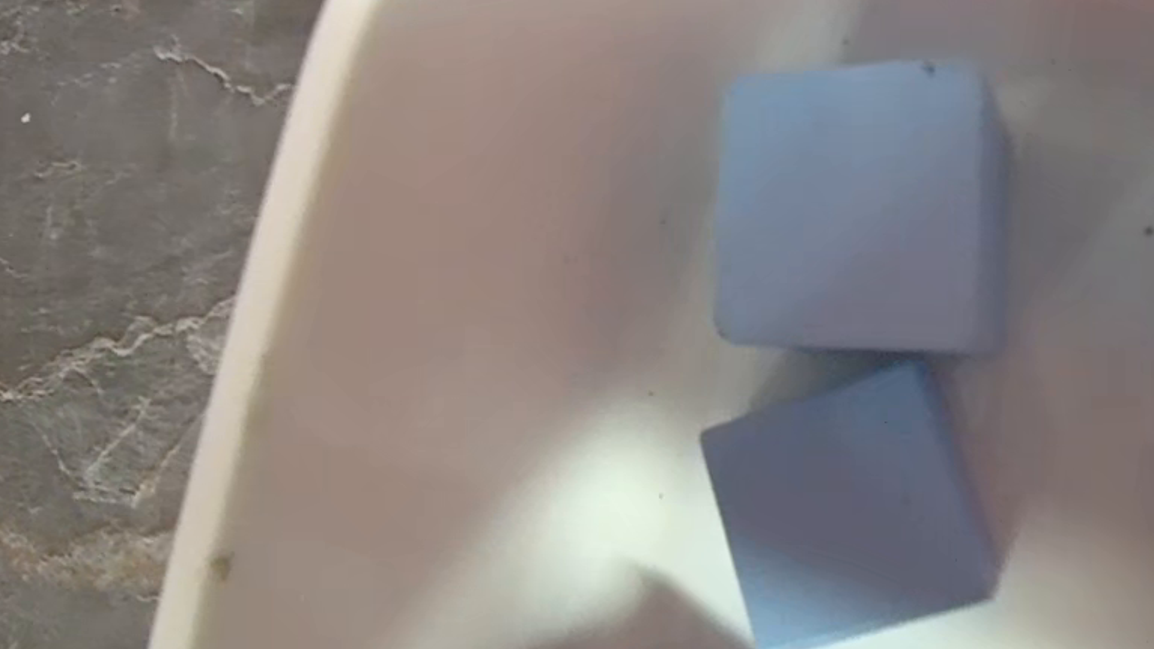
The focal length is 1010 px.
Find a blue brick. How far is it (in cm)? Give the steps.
Pixel: (852, 520)
Endpoints: (730, 551), (964, 473)
Span in the image = √((964 − 730)² + (551 − 473)²) = 247 px
Actual span ≈ 3.1 cm
Distance = focal length × actual span / span in the image = 1010 × 3.1 / 247 = 12.7 cm
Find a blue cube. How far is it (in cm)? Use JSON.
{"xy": [862, 157], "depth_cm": 11.3}
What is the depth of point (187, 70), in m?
0.197
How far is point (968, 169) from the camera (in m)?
0.108
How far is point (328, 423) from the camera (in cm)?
11.1
